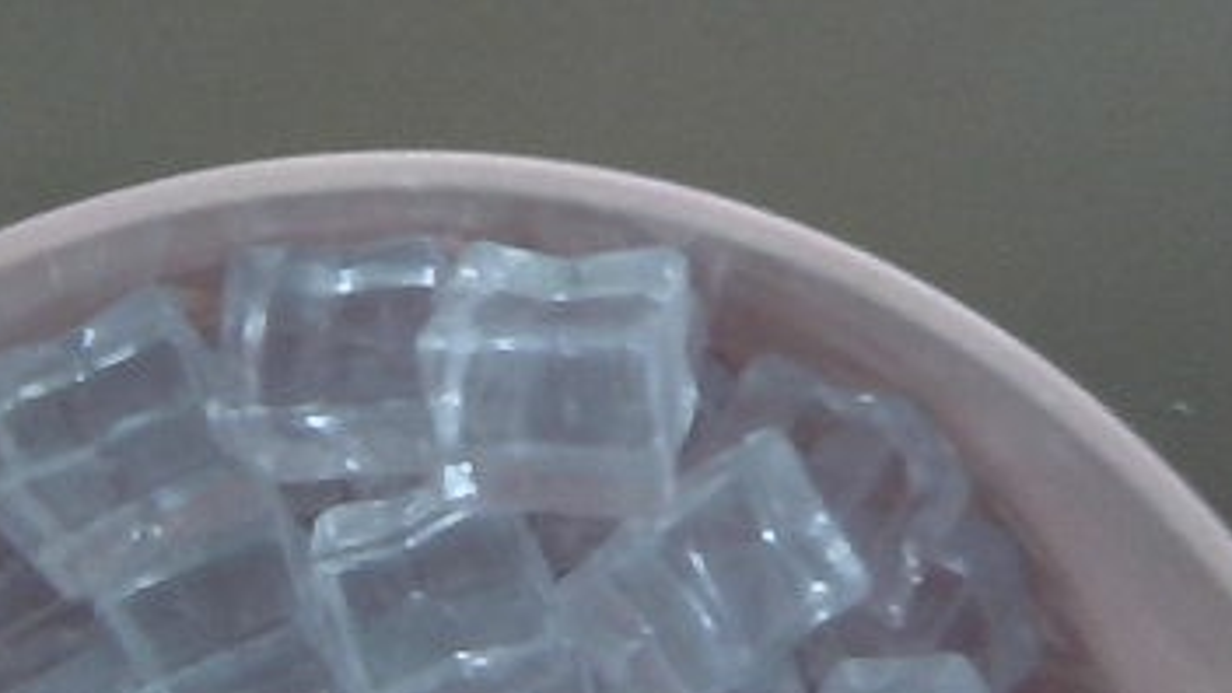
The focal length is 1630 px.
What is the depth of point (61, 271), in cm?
15.5
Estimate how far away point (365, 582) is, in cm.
17.6
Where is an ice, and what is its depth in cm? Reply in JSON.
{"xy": [558, 362], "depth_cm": 16.0}
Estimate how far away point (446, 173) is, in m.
0.149
